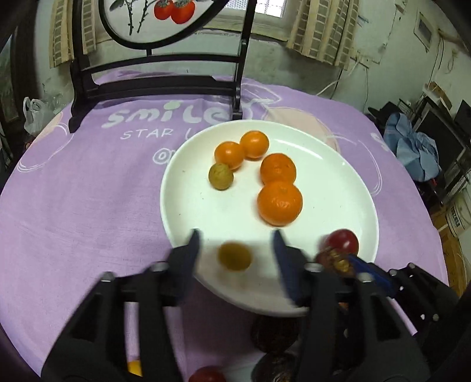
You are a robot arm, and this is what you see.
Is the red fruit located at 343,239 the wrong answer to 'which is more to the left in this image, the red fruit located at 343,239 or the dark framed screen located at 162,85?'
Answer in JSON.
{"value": "yes"}
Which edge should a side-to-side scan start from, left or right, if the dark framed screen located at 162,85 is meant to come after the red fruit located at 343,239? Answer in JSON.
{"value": "right"}
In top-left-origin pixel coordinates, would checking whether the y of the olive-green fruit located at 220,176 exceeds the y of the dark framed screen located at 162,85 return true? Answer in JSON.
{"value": "yes"}
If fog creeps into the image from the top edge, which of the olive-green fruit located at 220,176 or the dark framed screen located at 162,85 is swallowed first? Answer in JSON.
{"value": "the dark framed screen"}
